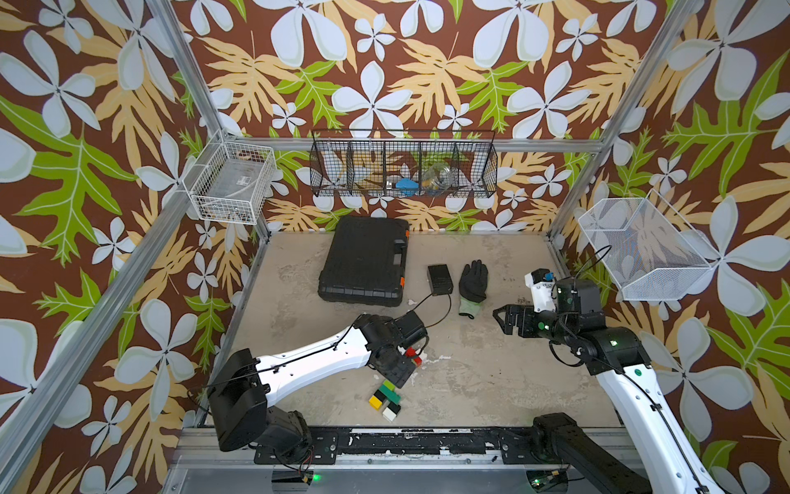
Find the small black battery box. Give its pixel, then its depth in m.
(441, 284), 1.013 m
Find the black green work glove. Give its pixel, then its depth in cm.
(473, 283), 105.9 cm
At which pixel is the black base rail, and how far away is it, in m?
(285, 446), 0.616 m
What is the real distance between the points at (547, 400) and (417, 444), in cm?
37.9
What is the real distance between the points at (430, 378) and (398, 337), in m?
0.342
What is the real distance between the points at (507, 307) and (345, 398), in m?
0.507
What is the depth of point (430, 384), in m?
0.858
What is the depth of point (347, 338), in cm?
52.2
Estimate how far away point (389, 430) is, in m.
0.787
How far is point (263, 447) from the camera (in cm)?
75.2
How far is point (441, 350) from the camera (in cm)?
91.9
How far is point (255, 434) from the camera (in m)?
0.447
